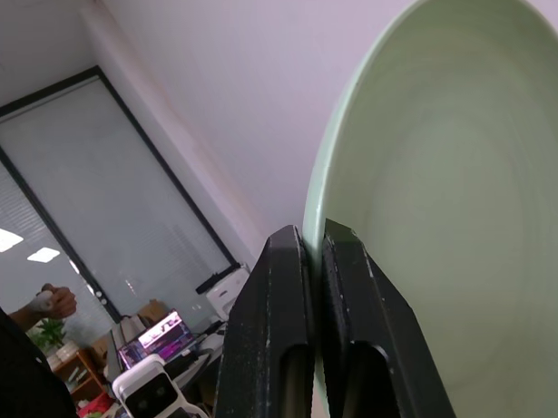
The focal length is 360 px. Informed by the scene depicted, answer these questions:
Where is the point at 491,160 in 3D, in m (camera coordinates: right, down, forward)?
(0.090, -0.020, 0.151)

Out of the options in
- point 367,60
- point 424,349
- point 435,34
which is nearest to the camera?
point 424,349

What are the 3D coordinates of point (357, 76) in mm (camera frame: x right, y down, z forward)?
(18, -31, 84)

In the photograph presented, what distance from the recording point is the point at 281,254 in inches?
2.94

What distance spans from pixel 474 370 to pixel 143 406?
286mm

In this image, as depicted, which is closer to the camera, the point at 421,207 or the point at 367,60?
the point at 367,60

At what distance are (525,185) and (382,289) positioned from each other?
134 mm

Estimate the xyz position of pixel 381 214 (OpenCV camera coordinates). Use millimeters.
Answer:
(35, 2, 121)

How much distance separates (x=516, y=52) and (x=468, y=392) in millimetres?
134

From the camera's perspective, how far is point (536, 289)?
0.157 metres

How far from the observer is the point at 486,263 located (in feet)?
0.480

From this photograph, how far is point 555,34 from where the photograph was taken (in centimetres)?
13.7

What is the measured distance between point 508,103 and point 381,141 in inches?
2.98

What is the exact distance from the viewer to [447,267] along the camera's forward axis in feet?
0.443

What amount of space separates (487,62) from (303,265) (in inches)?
4.88

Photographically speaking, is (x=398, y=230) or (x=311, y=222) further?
(x=398, y=230)

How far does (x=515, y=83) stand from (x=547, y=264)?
0.082m

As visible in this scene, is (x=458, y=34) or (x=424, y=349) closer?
(x=424, y=349)

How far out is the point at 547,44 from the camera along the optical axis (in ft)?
0.460

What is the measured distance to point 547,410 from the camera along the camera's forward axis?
0.138m

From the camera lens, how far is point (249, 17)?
3.140ft

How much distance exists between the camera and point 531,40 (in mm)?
139

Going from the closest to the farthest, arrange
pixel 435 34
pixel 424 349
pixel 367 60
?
pixel 424 349 → pixel 367 60 → pixel 435 34
